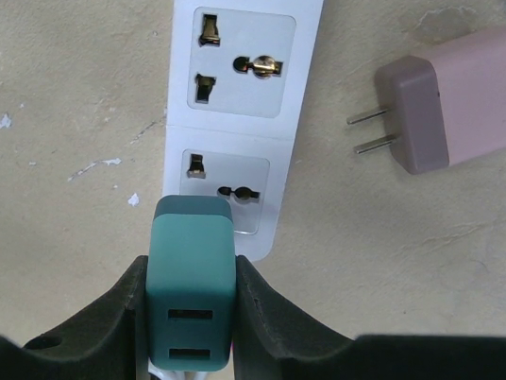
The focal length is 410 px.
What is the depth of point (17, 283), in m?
0.242
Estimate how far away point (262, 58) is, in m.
0.140
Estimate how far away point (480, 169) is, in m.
0.178
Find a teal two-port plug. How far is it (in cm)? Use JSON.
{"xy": [190, 286], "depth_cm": 11.3}
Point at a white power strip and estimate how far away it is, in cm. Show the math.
Position in the image: (243, 28)
Endpoints: (168, 99), (297, 125)
Size in pixels = sqrt((297 - 168)^2 + (125 - 99)^2) = 132 px
Real size ≈ 4.8 cm
Distance from the camera = focal length * real size / size in pixels = 410 * 4.8 / 132 = 14.9 cm
